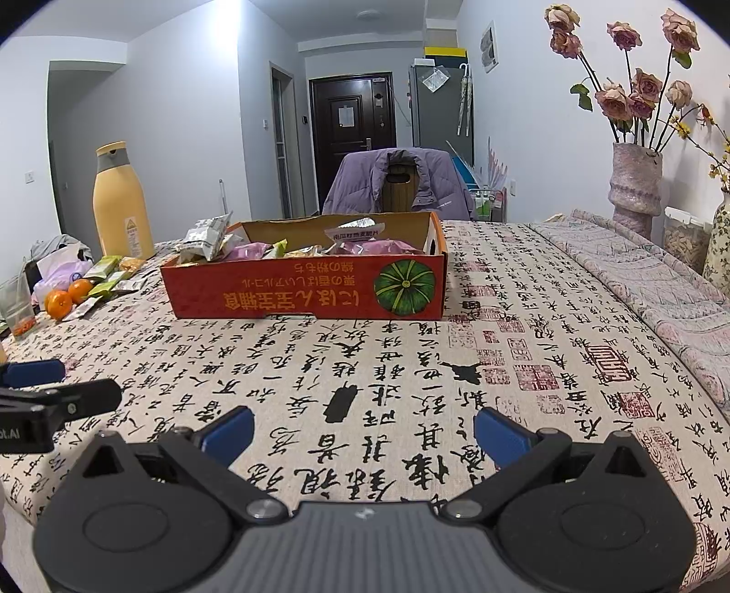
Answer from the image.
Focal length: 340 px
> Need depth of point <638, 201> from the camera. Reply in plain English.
The depth is 0.50 m.
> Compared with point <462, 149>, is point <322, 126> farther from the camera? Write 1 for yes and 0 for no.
1
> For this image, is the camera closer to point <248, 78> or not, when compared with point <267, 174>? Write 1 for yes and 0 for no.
1
